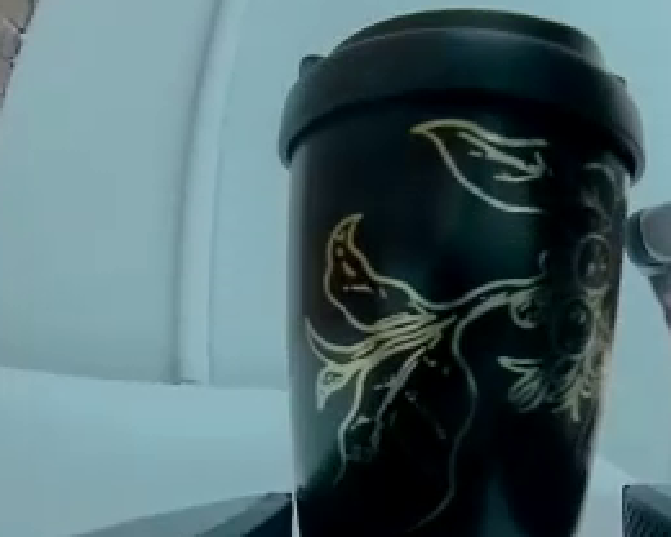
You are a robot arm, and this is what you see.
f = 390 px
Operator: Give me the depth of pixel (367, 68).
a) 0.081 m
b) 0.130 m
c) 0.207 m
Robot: a
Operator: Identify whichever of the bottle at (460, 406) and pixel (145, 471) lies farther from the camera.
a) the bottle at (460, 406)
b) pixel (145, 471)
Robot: b
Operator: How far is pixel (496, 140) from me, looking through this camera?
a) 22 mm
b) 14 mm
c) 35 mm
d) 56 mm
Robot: d
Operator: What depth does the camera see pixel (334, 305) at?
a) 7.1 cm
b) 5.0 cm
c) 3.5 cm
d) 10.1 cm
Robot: a
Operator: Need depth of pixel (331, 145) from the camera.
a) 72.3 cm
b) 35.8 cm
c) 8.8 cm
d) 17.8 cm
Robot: c
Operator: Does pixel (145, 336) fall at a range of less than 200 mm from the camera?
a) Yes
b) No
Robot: b
